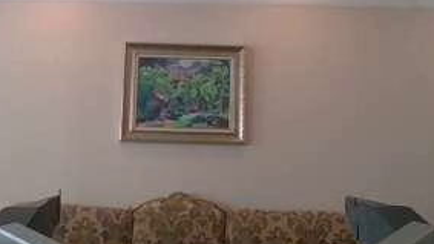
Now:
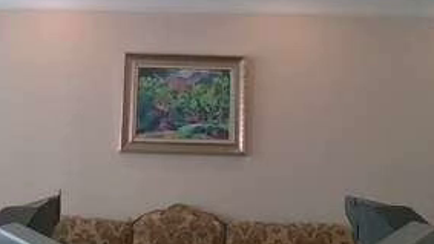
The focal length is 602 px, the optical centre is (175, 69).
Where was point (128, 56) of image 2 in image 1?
[128, 45]
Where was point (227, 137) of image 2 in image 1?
[227, 126]
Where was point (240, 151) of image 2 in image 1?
[239, 140]
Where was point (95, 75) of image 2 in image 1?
[96, 65]
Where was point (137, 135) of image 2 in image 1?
[137, 125]
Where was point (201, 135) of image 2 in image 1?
[201, 125]
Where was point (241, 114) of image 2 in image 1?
[241, 103]
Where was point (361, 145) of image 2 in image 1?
[360, 134]
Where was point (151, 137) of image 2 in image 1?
[151, 126]
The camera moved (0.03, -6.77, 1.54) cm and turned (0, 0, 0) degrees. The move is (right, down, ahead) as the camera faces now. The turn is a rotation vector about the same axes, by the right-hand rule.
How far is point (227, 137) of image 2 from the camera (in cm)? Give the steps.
Same point in image 1: (227, 126)
Lens distortion: small
Corrected for the turn = (227, 126) rotated by (0, 0, 0) degrees = (227, 126)
Parallax in y = 126 - 137 = -11 px
Pixels from centre = 126 - 69 = 57 px
Depth = (focal length × move down - pixels from centre × move ahead) / parallax = (602 × (-6.77) - 57 × 1.54) / (-11) = (-4075.54 - 87.78) / (-11) = -4163.32 / (-11) = 378.5 cm
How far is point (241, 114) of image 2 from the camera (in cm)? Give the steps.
Same point in image 1: (241, 103)
Lens distortion: small
Corrected for the turn = (241, 103) rotated by (0, 0, 0) degrees = (241, 103)
Parallax in y = 103 - 114 = -11 px
Pixels from centre = 103 - 69 = 34 px
Depth = (focal length × move down - pixels from centre × move ahead) / parallax = (602 × (-6.77) - 34 × 1.54) / (-11) = (-4075.54 - 52.36) / (-11) = -4127.9 / (-11) = 375.3 cm
